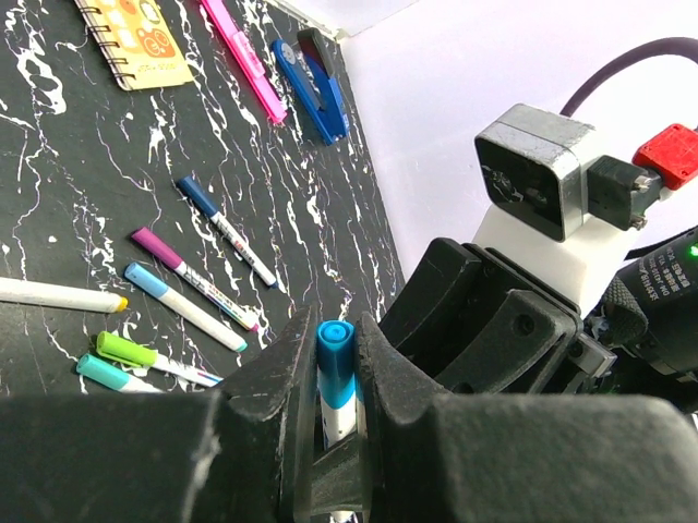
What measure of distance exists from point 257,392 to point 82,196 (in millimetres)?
277

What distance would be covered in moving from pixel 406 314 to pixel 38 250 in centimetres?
22.9

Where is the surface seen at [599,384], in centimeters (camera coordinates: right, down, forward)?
(12.7, 5.9, 20.8)

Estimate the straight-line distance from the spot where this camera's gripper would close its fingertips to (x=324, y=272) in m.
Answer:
0.387

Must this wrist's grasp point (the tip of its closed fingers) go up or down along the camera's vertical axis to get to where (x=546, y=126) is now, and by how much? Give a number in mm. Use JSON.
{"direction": "up", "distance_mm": 68}

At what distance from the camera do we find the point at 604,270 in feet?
0.522

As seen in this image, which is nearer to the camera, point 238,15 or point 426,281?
point 426,281

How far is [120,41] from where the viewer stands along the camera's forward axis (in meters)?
0.332

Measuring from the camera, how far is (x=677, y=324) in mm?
183

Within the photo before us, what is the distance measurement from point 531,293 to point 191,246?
287mm

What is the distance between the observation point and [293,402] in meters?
0.073

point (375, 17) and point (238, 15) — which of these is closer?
point (238, 15)

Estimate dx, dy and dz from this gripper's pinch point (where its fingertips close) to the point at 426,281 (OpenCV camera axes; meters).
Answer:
(0.038, -0.012, 0.030)

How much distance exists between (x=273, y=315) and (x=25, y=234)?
8.98 inches

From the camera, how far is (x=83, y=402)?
0.034m

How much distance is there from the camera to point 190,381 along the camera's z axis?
0.331 metres

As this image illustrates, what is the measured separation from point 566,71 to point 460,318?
2.074 feet

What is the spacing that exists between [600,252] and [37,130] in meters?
0.327

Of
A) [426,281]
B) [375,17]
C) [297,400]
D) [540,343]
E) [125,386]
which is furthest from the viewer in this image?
[375,17]

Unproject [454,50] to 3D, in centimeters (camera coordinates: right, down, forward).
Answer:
(18.9, -35.9, 71.3)

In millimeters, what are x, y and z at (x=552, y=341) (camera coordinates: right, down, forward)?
(70, 26, 142)

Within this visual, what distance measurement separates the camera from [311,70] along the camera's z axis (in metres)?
0.562

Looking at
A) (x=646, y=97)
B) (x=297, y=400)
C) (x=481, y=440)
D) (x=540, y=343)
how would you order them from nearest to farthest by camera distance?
(x=481, y=440) → (x=297, y=400) → (x=540, y=343) → (x=646, y=97)

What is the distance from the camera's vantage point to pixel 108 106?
32.4 cm

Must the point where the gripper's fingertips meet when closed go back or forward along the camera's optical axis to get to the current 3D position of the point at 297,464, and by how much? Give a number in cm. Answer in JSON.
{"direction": "back", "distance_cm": 7.4}

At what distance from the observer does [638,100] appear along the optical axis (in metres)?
0.611
